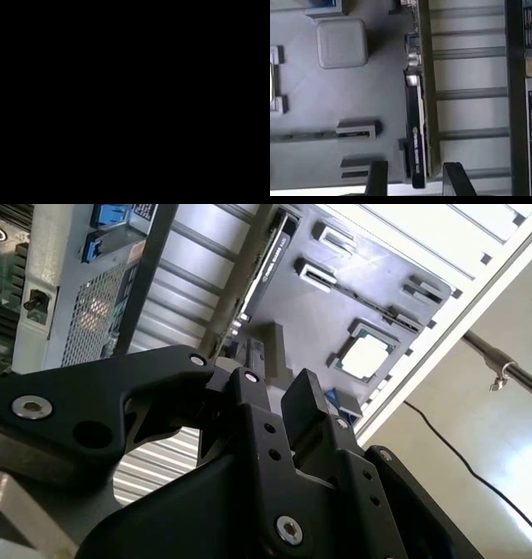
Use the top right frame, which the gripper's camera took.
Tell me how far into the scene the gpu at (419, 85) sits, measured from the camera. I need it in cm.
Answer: 29.5 centimeters.
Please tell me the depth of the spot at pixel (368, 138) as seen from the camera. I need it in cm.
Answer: 35.3 centimeters.
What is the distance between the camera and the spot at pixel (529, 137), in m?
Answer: 0.367 meters.
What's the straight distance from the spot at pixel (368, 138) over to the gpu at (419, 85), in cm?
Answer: 8.5 centimeters.
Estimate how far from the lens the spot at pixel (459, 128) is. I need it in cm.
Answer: 38.2 centimeters.
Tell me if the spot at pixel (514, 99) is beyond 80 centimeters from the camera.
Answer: No.
